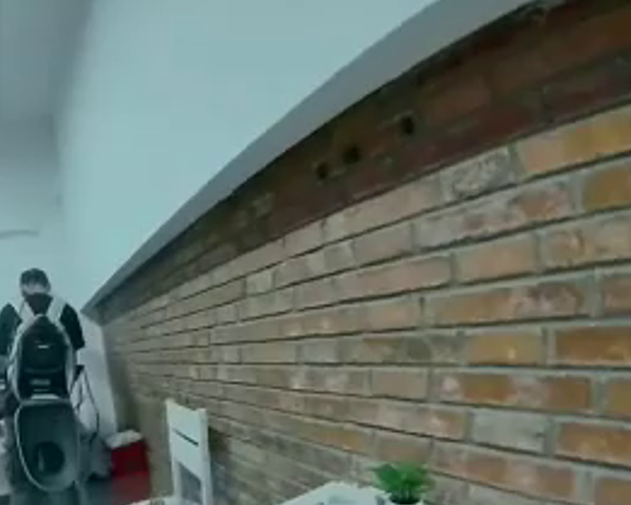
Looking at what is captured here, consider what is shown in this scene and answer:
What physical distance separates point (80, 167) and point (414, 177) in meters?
1.84

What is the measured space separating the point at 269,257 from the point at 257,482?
2.068 ft

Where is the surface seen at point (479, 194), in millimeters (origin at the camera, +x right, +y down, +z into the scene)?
(229, -86, 546)

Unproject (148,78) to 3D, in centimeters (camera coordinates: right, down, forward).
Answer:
(-44.6, -54.4, 101.7)

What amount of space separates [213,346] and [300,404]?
1.349 ft

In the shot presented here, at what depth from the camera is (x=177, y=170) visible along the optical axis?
90.5 centimetres

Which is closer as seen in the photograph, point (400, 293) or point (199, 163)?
point (400, 293)

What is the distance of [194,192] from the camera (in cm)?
84.2

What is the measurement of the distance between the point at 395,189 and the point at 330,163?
0.16 metres

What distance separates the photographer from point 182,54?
33.75 inches

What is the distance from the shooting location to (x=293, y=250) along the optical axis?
82.6cm

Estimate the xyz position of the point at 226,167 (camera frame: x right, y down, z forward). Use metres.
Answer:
(-0.174, -0.179, 0.762)

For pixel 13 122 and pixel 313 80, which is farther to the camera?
pixel 13 122

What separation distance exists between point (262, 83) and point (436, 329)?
491 mm

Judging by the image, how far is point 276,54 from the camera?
0.62 meters

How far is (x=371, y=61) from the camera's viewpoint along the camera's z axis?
52.7 centimetres

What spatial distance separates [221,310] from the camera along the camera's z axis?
104.4cm

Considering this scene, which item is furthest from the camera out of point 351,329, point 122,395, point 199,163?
point 122,395

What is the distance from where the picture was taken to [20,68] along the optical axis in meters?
1.98

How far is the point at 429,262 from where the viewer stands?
23.65 inches

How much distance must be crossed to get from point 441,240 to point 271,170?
0.44m

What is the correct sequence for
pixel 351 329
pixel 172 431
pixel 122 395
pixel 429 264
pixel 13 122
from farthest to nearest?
pixel 13 122, pixel 122 395, pixel 172 431, pixel 351 329, pixel 429 264
